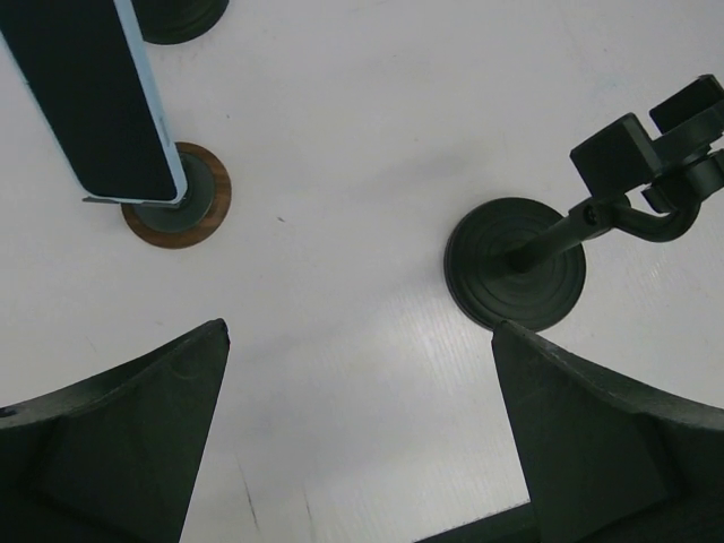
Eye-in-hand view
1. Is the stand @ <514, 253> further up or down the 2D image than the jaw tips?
up
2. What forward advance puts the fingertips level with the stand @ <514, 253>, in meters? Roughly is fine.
about 0.15 meters
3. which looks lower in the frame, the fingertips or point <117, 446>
point <117, 446>
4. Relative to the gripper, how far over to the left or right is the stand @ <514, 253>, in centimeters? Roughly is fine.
11 centimeters right
